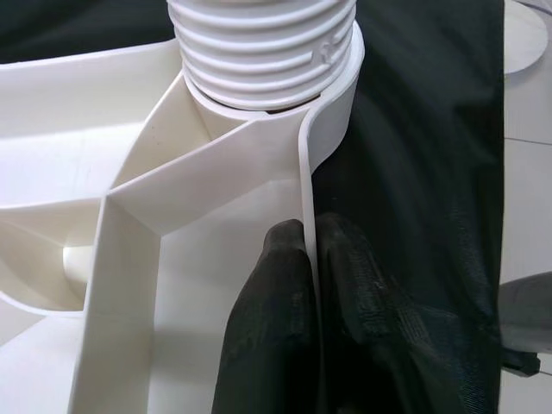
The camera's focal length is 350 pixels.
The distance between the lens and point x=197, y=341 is 4.9 in.
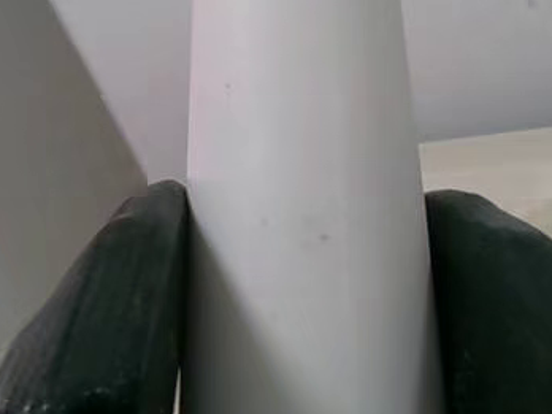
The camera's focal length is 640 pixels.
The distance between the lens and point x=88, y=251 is 2.9 in.
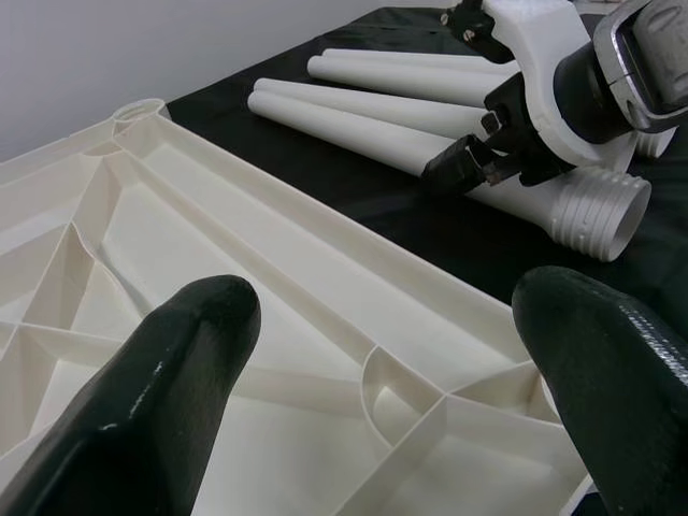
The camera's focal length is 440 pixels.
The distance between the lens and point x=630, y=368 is 2.5 in.
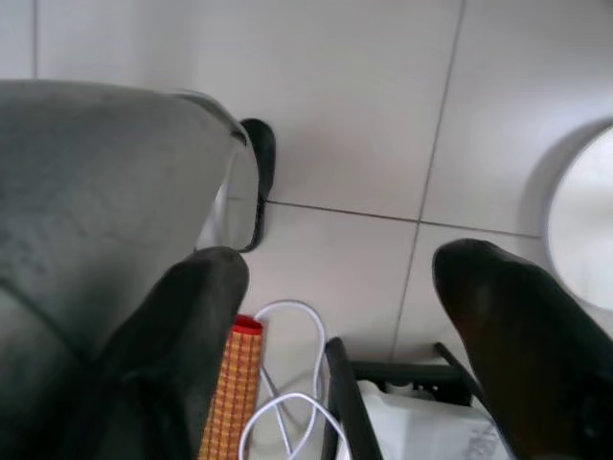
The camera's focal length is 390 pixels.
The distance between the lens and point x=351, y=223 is 24.4 in.
